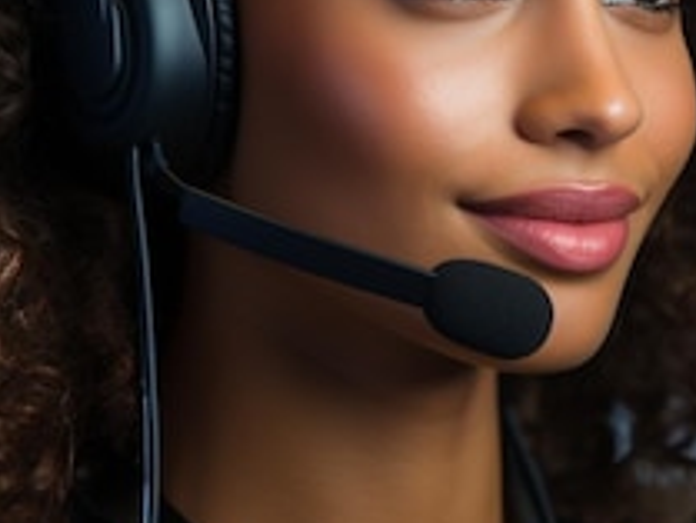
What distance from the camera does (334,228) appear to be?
120cm

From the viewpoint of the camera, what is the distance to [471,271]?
113 centimetres

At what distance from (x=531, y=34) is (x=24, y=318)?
1.01ft

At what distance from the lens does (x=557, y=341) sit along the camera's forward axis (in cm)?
121

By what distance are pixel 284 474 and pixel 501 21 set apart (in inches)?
9.9

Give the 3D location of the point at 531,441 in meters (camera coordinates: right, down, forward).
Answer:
(0.11, 0.11, 1.56)

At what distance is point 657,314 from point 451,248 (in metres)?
0.39

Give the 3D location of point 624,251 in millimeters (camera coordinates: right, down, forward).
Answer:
(128, -4, 1231)

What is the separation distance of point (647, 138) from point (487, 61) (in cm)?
10

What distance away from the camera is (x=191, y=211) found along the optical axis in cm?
119

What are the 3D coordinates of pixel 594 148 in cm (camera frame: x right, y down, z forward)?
(11, -5, 120)

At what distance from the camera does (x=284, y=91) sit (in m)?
1.21

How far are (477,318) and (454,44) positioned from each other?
0.43 ft

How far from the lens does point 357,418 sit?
4.21ft

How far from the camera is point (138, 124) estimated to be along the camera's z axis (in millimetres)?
1180

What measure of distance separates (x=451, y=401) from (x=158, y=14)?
0.25 meters

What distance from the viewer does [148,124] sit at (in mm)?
1180

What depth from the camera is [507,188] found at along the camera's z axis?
1.18 meters
